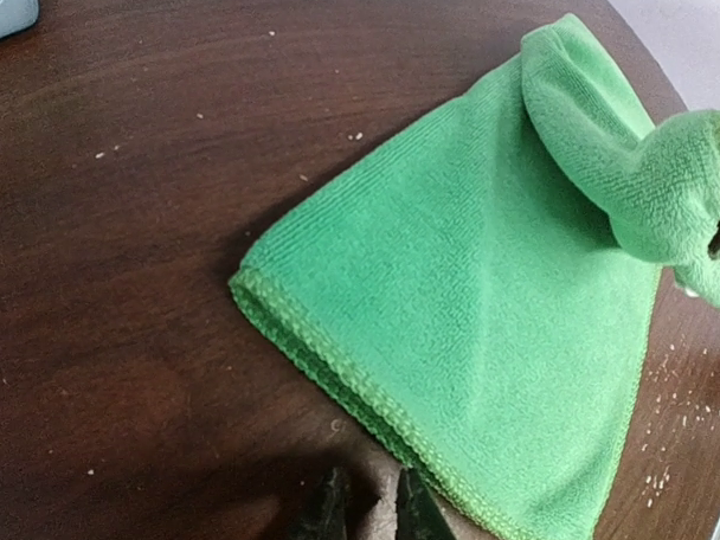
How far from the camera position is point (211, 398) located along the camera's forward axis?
0.091m

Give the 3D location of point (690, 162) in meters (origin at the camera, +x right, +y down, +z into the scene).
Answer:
(0.089, -0.030, 0.079)

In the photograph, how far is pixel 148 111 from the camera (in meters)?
0.108

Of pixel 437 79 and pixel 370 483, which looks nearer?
pixel 370 483

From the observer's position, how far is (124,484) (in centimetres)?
7.5

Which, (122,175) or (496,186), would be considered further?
(496,186)

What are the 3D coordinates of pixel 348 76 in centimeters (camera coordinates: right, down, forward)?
(-0.5, -7.6, 14.4)

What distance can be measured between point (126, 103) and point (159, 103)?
0.037 feet

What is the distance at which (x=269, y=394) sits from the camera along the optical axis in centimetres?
9.7

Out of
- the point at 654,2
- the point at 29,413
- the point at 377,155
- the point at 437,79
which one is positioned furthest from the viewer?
the point at 654,2

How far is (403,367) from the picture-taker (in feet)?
0.347

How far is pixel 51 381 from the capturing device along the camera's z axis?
76 mm

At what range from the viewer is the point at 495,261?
0.436ft

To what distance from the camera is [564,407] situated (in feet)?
0.413

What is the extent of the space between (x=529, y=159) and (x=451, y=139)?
0.136ft

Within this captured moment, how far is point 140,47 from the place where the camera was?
4.46 inches

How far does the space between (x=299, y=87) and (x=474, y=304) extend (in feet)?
0.319

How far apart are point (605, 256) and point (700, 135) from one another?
0.091 metres

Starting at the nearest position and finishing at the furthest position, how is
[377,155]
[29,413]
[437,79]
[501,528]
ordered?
[29,413] < [501,528] < [377,155] < [437,79]

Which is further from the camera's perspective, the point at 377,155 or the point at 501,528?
the point at 377,155

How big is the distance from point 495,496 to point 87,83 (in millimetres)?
186

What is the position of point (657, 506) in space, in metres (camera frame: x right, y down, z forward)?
(0.156, 0.123, 0.142)

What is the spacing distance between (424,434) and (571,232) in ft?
0.361
